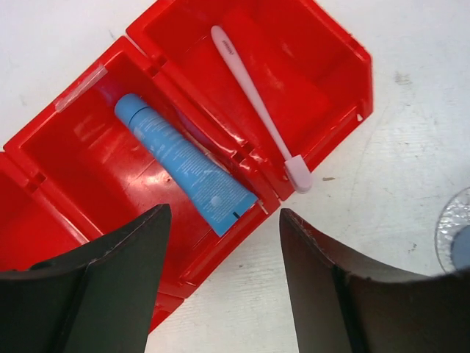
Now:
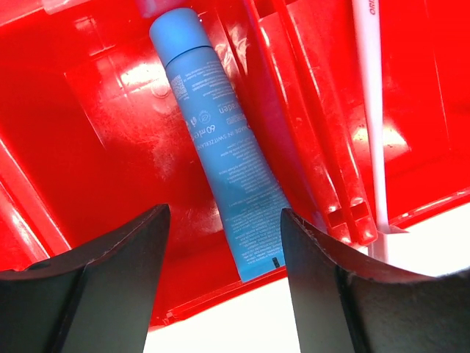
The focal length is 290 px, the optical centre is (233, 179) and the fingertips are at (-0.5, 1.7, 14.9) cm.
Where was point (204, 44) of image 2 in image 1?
[145, 106]
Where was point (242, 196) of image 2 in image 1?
[195, 178]
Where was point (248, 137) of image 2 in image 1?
[186, 144]
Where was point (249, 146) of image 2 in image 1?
[188, 148]
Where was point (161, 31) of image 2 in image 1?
[120, 109]
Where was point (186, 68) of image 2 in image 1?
[138, 121]
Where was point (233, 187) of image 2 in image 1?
[188, 175]
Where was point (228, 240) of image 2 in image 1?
[200, 212]
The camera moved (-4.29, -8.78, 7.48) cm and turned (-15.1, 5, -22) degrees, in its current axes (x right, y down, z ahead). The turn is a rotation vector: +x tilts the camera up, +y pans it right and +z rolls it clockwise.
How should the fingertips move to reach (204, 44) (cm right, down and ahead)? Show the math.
Same point in image 1: (145, 106)
Lens distortion: small
Without the rotation = (145, 106) rotated by (15.1, -5, 22) degrees = (159, -24)
Shift in y = -24 − 44 = -68 px
Pixels from centre = -24 − 179 = -203 px
Depth = (focal length × move down − pixels from centre × move ahead) / shift = (290 × (-8.78) − (-203) × 7.48) / (-68) = (-2546.2 − (-1518.44)) / (-68) = -1027.76 / (-68) = 15.1 cm
Right of the camera = (x − centre x) × depth / focal length = (204 − 233) × 15.1 / 290 = -1.5 cm
Down from the camera = (y − centre y) × depth / focal length = (44 − 179) × 15.1 / 290 = -7.0 cm
From the fingertips = (right, down, depth) − fingertips = (-1.5, -7.0, 15.1) − (-0.5, 1.7, 14.9) = (-1.0, -8.7, 0.2) cm
Between the fingers? no
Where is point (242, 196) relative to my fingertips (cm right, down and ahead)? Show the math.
Same point in image 1: (195, 178)
Lens distortion: small
Without the rotation = (195, 178) rotated by (15.1, -5, 22) degrees = (186, 81)
Shift in y = 81 − 196 = -115 px
Pixels from centre = 81 − 179 = -98 px
Depth = (focal length × move down − pixels from centre × move ahead) / shift = (290 × (-8.78) − (-98) × 7.48) / (-115) = (-2546.2 − (-733.04)) / (-115) = -1813.16 / (-115) = 15.8 cm
Right of the camera = (x − centre x) × depth / focal length = (242 − 233) × 15.8 / 290 = 0.5 cm
Down from the camera = (y − centre y) × depth / focal length = (196 − 179) × 15.8 / 290 = 0.9 cm
From the fingertips = (right, down, depth) − fingertips = (0.5, 0.9, 15.8) − (-0.5, 1.7, 14.9) = (1.0, -0.8, 0.9) cm
Between the fingers? maybe
